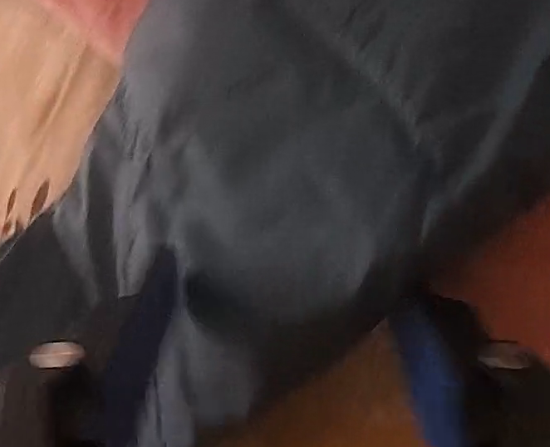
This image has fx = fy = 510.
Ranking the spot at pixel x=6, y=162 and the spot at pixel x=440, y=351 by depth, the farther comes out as the spot at pixel x=6, y=162.
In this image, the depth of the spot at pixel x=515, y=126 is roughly 98 mm.
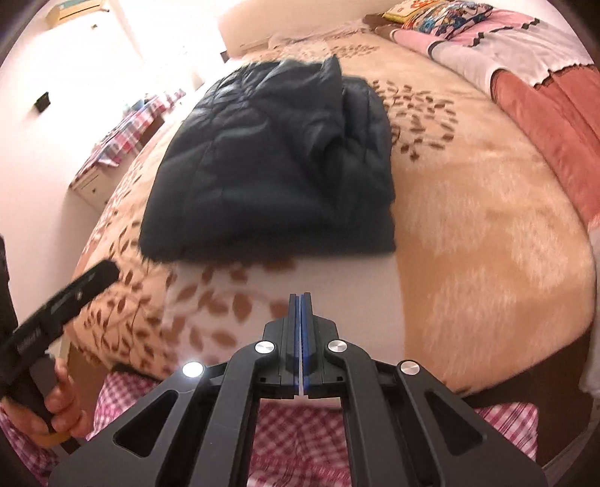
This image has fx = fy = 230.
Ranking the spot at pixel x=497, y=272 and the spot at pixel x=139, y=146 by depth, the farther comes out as the spot at pixel x=139, y=146.
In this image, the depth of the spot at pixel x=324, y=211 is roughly 168 mm.
